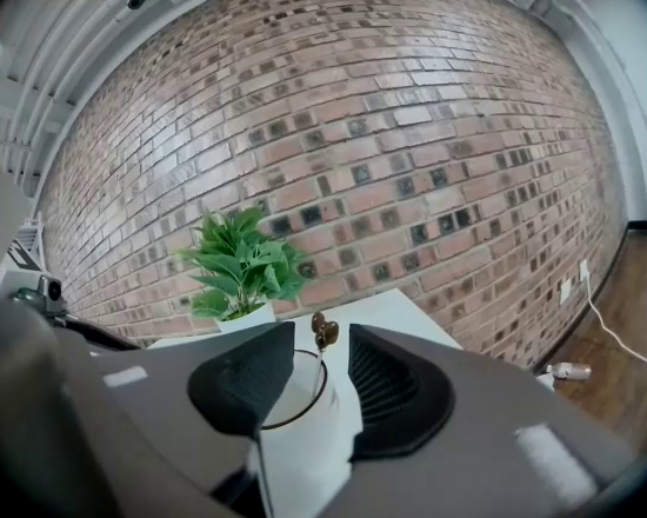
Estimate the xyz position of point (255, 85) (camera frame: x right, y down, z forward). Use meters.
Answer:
(-0.196, -0.489, 0.348)

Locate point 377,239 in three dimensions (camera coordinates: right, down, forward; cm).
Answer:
(12.7, -4.5, 41.0)

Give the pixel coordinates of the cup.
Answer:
(287, 400)

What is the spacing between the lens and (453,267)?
41.3 centimetres

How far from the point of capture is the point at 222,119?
1.211 ft

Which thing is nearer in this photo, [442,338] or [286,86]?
[442,338]

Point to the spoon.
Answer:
(324, 329)

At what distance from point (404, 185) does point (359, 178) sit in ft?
0.37

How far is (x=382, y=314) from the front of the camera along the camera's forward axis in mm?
337

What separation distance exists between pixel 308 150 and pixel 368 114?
0.18m

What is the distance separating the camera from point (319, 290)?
0.44 m

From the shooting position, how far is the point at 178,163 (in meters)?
0.39

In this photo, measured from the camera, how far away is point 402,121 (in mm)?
356

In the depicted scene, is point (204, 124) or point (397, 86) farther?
point (204, 124)

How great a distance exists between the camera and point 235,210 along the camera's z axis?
41.2 cm

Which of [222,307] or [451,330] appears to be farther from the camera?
[451,330]

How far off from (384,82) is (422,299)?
1.969ft

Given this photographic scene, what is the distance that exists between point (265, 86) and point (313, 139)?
23.6 cm

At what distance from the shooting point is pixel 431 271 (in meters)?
0.42
